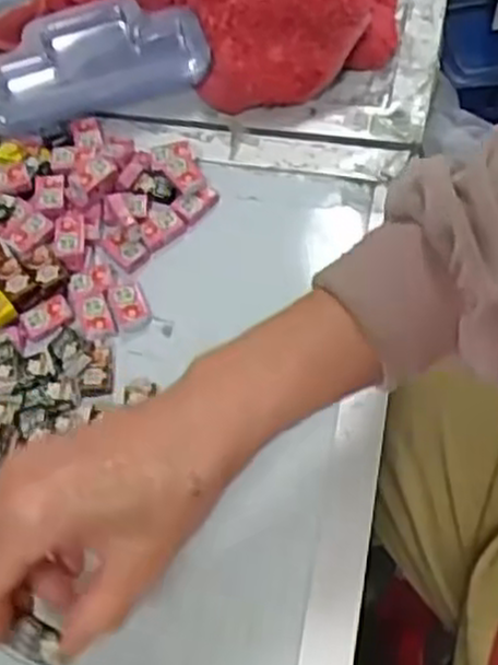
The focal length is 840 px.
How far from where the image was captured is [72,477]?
12.44 inches

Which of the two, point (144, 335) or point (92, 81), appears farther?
point (92, 81)

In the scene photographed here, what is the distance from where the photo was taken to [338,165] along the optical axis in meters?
0.51

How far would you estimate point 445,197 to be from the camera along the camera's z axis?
336 mm

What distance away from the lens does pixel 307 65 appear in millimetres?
505

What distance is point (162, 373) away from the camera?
0.46 metres

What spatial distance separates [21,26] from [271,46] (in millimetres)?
169

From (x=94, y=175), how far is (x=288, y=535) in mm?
229

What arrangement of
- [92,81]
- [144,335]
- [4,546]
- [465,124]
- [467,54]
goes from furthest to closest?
[467,54] > [465,124] > [92,81] > [144,335] > [4,546]

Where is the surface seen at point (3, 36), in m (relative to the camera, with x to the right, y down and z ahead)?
(-0.158, -0.191, 0.552)

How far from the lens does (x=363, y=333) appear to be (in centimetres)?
33.4

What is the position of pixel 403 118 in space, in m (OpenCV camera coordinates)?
(0.095, -0.132, 0.513)

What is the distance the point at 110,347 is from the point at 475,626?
239 mm

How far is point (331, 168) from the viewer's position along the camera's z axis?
50.6cm

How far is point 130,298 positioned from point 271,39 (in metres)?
0.18

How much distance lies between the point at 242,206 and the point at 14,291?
139 mm

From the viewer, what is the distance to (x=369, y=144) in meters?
0.51

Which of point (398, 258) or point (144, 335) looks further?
point (144, 335)

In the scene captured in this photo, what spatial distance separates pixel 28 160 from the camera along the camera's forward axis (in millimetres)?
510

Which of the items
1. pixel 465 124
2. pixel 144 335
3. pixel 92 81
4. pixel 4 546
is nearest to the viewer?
pixel 4 546

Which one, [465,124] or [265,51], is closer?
[265,51]

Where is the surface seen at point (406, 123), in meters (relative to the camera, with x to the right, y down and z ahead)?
(0.097, -0.129, 0.511)

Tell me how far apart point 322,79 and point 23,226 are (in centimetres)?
19.8
